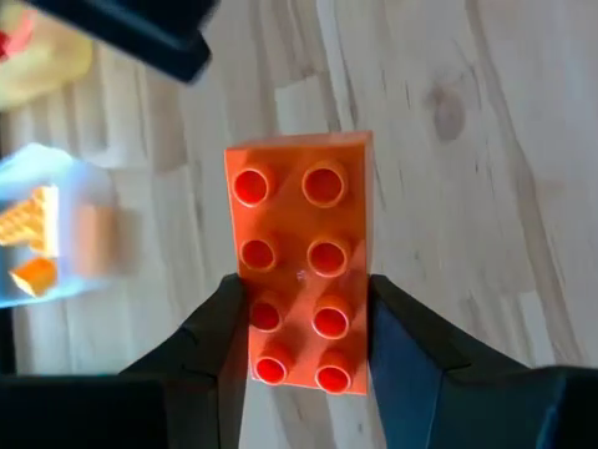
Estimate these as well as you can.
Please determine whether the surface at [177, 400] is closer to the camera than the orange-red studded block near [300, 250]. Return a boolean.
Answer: True
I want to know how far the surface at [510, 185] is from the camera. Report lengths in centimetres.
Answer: 23 centimetres.
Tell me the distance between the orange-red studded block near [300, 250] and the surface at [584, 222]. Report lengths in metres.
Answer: 0.19 metres.
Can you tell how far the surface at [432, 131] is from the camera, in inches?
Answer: 10 inches.
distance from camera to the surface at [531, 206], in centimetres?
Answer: 23 centimetres.
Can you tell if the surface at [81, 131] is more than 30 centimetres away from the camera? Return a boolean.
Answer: True
